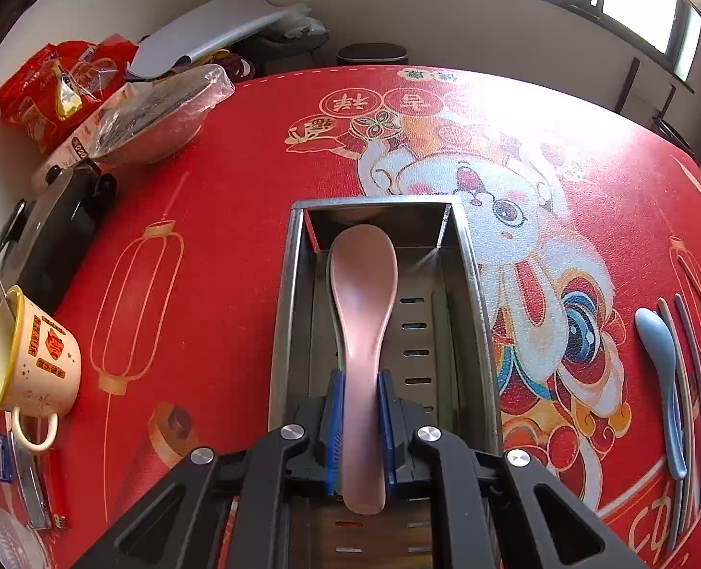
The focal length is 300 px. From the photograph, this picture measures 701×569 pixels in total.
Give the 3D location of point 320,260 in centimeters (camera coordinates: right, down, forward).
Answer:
(-1.9, -1.6, 18.9)

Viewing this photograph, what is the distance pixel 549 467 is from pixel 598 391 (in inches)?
2.37

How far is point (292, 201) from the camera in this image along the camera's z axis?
0.730ft

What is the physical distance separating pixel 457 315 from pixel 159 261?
0.227 metres

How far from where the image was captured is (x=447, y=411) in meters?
0.139

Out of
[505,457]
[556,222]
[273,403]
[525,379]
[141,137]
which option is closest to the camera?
[505,457]

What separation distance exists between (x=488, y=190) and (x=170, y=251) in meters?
0.265

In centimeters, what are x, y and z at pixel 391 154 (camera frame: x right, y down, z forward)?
(3.5, -11.5, 24.1)

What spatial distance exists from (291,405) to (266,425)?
4.1 centimetres

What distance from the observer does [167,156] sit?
287 millimetres

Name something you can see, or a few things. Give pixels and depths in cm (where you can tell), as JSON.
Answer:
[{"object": "green spoon", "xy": [336, 279], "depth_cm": 14.9}, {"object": "yellow-rimmed mug", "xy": [29, 356]}, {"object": "red snack bag", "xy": [49, 87]}, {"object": "long metal tray", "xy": [284, 317], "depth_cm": 13.1}, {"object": "plastic-wrapped bowl", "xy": [154, 110], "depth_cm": 23.1}, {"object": "pink spoon", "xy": [363, 279], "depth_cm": 14.6}]

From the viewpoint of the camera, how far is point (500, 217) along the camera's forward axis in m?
0.199

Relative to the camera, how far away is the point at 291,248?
149mm

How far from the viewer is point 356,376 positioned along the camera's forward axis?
122 millimetres

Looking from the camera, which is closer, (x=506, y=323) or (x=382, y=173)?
(x=506, y=323)

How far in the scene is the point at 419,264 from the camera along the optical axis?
18.2 centimetres

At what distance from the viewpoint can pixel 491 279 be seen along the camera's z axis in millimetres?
175

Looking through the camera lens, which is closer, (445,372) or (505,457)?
(505,457)
